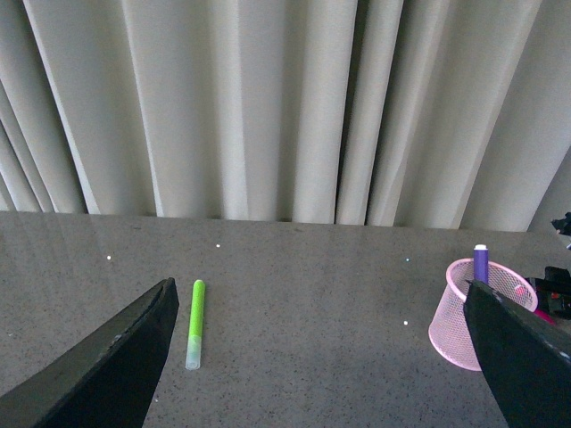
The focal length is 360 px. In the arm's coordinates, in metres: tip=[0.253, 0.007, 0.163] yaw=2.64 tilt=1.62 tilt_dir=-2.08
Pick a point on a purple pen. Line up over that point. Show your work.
Purple pen: at (480, 250)
Spot straight below the gripper: below the image
Error right in the image ~ 0.218 m
Error up in the image ~ 0.260 m
Image right, in the arm's axes = (cos(yaw), sin(yaw)) = (cos(2.64), sin(2.64)) = (-0.877, 0.481)
Image up, in the arm's axes = (-sin(yaw), cos(yaw)) = (-0.481, -0.877)
Move = error right * image right + error up * image up = 0.218 * (-0.877, 0.481) + 0.260 * (-0.481, -0.877) = (-0.316, -0.123) m
New position = tip + move = (0.253, 0.007) + (-0.316, -0.123) = (-0.063, -0.116) m
Distance to move = sqrt((-0.316)**2 + (-0.123)**2) = 0.339 m
Lined up before the move (within 0.02 m)? 0.339 >= 0.02, so no
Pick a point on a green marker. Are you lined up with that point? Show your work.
Green marker: at (197, 309)
Spot straight below the gripper: below the image
Error right in the image ~ -0.112 m
Error up in the image ~ 0.269 m
Image right, in the arm's axes = (cos(yaw), sin(yaw)) = (cos(2.64), sin(2.64)) = (-0.877, 0.481)
Image up, in the arm's axes = (-sin(yaw), cos(yaw)) = (-0.481, -0.877)
Move = error right * image right + error up * image up = -0.112 * (-0.877, 0.481) + 0.269 * (-0.481, -0.877) = (-0.031, -0.290) m
New position = tip + move = (0.253, 0.007) + (-0.031, -0.290) = (0.222, -0.283) m
Distance to move = sqrt((-0.031)**2 + (-0.290)**2) = 0.292 m
Lined up (within 0.02 m)? 0.292 >= 0.02, so no
